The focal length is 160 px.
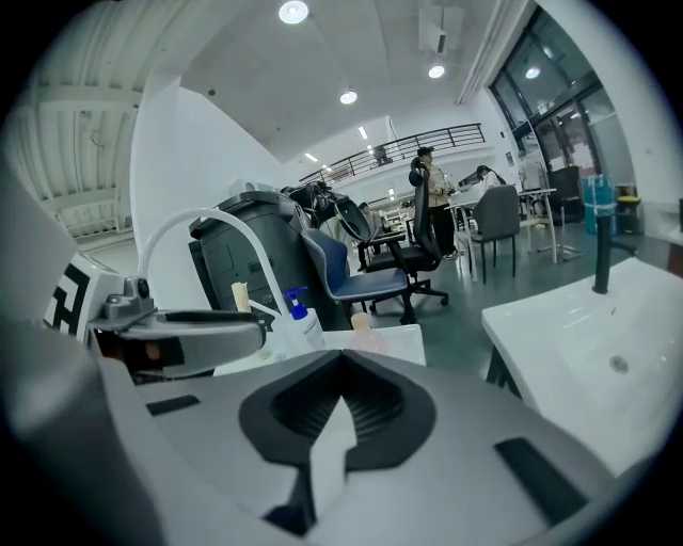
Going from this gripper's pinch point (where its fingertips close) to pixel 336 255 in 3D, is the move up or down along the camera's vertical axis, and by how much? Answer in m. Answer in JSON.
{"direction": "up", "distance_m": 0.155}

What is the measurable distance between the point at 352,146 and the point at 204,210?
20.063 feet

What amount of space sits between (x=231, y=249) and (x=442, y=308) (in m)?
1.375

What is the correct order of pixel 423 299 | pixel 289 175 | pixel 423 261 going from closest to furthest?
pixel 423 261, pixel 423 299, pixel 289 175

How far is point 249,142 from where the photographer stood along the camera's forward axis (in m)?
2.018

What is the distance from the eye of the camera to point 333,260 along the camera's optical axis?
912 mm

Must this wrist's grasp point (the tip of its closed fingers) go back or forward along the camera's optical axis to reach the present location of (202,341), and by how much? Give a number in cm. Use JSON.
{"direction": "back", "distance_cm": 2.4}

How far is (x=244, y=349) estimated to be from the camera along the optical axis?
4.17 inches

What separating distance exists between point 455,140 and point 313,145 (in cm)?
457.2

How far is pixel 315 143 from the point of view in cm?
440.9

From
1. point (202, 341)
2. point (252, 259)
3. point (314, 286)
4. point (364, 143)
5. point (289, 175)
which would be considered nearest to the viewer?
point (202, 341)

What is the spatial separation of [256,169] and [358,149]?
4044mm

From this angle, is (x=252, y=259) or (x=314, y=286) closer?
(x=252, y=259)

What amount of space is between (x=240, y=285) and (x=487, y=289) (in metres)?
1.606

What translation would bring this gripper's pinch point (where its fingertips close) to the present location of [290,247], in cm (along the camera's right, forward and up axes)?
(-22.1, 58.9, 16.1)

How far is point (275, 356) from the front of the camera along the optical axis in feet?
1.147

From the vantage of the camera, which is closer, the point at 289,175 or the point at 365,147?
the point at 289,175

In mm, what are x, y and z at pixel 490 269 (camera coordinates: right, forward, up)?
(1553, 1326, 30)

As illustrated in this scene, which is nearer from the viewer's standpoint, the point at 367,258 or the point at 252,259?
the point at 252,259

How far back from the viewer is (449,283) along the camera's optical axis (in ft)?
4.586

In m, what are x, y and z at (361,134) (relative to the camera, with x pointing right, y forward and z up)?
(0.647, 4.371, 4.581)

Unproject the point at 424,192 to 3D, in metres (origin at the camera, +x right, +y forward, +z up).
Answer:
(0.522, 0.891, 0.505)

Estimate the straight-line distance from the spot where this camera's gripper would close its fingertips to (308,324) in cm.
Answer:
17.9

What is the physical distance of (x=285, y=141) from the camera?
13.966 feet

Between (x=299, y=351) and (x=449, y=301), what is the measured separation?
127.2cm

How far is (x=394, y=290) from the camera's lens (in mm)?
705

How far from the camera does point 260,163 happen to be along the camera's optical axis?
224.3 centimetres
